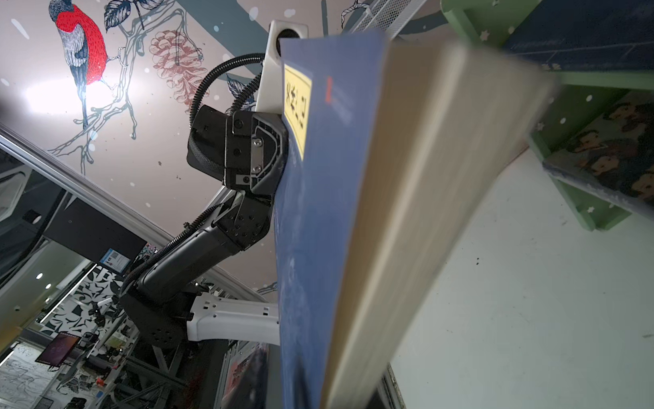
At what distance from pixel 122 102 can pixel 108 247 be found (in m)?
0.43

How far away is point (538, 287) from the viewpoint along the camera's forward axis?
400mm

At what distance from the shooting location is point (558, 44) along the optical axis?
22.1 centimetres

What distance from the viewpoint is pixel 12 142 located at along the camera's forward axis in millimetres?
553

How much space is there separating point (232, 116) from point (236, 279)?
675 mm

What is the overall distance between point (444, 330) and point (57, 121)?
902 mm

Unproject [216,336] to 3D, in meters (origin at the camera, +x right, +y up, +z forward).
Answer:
(-0.183, -0.203, 0.428)

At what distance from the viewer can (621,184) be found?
263 mm

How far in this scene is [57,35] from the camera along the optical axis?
51.9 cm

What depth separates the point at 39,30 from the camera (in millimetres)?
511

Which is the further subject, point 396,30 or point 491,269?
point 396,30

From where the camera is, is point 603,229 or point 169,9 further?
point 169,9

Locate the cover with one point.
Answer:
(335,220)

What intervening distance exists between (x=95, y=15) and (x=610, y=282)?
944 mm

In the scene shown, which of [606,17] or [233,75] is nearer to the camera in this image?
[606,17]

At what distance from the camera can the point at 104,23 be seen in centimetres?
52.6

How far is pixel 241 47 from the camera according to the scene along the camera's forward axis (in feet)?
1.92

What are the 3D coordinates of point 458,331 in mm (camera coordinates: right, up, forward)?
(201, -184, 436)
